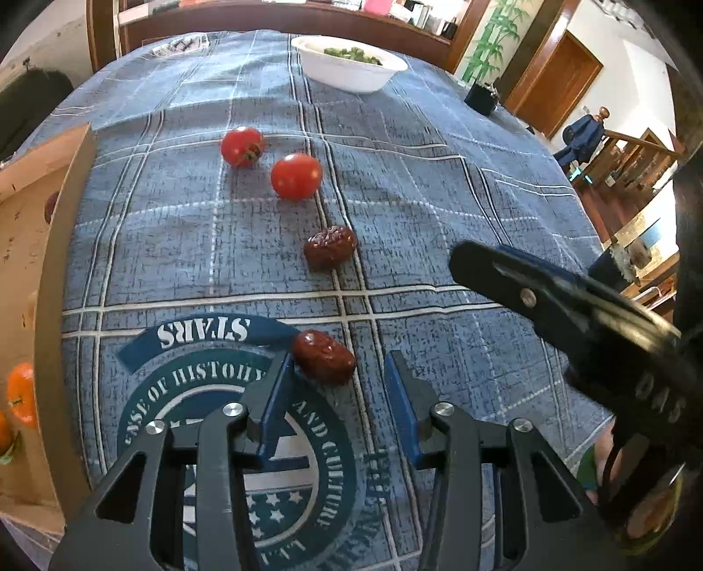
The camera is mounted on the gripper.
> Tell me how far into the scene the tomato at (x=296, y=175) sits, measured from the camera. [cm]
15.7 centimetres.
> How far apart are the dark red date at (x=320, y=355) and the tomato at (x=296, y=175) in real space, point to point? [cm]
10.9 centimetres.
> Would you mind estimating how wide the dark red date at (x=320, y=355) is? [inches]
0.8 inches.
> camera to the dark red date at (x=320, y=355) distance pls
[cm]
11.7 centimetres.
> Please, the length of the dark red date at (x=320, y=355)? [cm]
3.1 centimetres.
